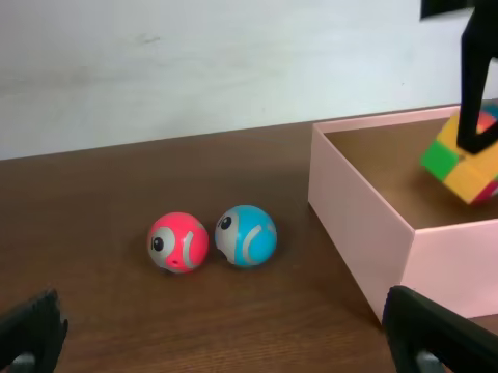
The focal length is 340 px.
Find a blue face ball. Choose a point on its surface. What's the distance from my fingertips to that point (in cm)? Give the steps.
Where the fingertips would meet: at (224, 306), depth: about 9.5 cm
Blue face ball: at (245, 232), depth: about 30.2 cm
Forward = object depth - fingertip depth = 30.2 - 9.5 = 20.7 cm
Right of the fingertips: about 1.7 cm
Down from the fingertips: about 0.7 cm
Total distance = sqrt(forward^2 + right^2 + down^2) = sqrt(20.7^2 + 1.7^2 + 0.7^2) = 20.8 cm
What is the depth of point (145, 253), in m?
0.366
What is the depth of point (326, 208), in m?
0.360
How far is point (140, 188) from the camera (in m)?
0.482
